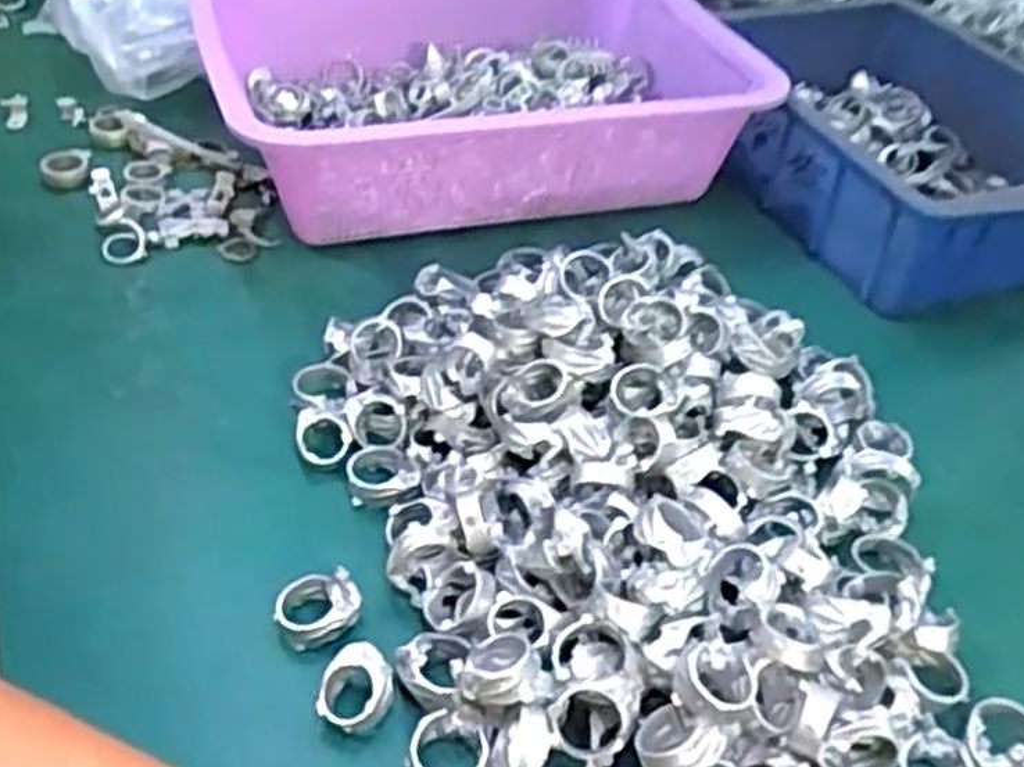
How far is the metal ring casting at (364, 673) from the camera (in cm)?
34.7
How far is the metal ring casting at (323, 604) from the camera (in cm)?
37.1
